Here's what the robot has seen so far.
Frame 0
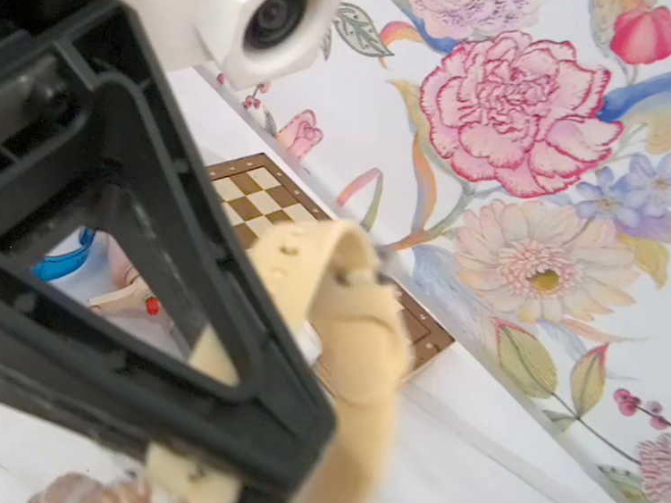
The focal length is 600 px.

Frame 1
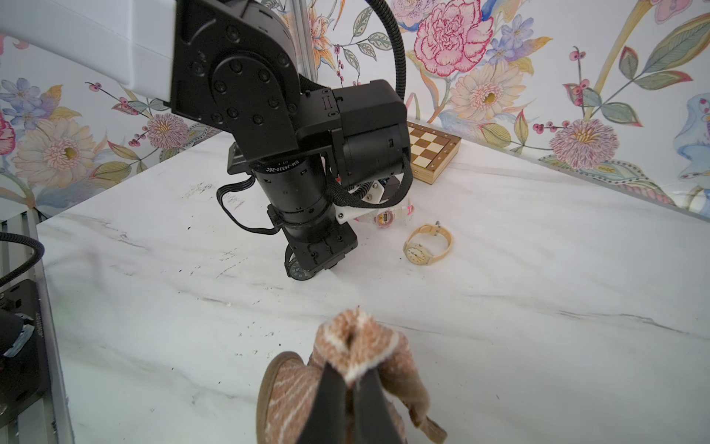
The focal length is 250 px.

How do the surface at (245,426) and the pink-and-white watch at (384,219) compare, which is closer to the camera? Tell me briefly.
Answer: Looks like the surface at (245,426).
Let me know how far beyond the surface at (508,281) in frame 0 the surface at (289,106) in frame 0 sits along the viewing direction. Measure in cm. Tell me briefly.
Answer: 10.8 cm, approximately.
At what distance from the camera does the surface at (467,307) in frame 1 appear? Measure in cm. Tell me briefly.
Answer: Roughly 30.4 cm from the viewpoint.
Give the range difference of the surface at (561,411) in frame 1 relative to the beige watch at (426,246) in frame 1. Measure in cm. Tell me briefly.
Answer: Something like -13.4 cm.
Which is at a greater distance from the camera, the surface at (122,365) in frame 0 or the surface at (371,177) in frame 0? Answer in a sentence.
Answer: The surface at (371,177) in frame 0 is further away.
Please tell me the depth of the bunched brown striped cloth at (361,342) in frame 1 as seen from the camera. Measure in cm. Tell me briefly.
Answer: 8.2 cm, roughly.
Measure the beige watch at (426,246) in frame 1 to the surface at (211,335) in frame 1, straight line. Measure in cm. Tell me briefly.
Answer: roughly 30.6 cm
